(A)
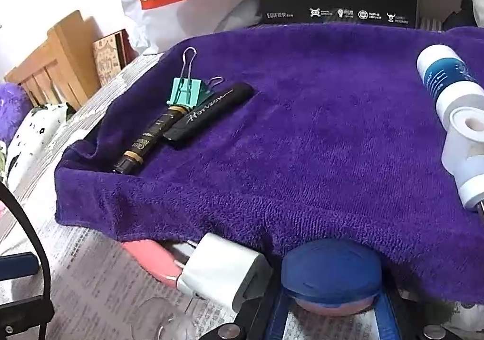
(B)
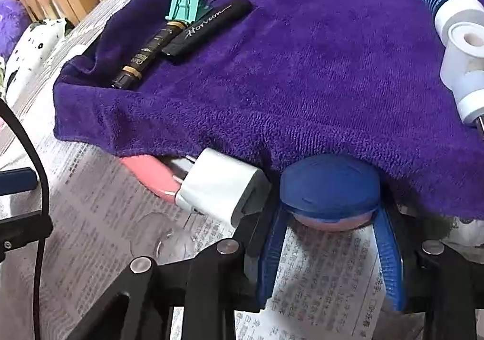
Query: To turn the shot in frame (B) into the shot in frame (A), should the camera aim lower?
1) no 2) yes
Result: 1
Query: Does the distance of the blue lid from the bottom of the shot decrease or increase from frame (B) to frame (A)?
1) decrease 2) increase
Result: 1
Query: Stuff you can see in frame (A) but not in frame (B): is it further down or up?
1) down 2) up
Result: 2
